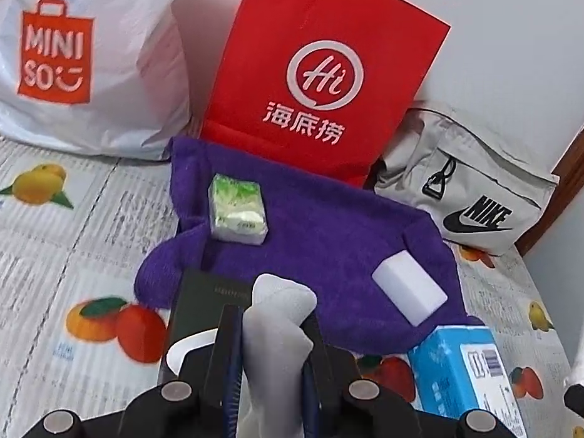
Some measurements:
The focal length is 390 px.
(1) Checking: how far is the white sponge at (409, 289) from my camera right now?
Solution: 15.5 in
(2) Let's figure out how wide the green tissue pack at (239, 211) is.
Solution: 2.3 in
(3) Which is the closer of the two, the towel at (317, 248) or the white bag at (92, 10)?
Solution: the white bag
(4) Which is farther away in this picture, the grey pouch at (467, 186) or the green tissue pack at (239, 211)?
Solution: the grey pouch
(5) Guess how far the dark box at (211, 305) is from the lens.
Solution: 10.2 in
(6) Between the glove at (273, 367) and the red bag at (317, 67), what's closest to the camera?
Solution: the glove
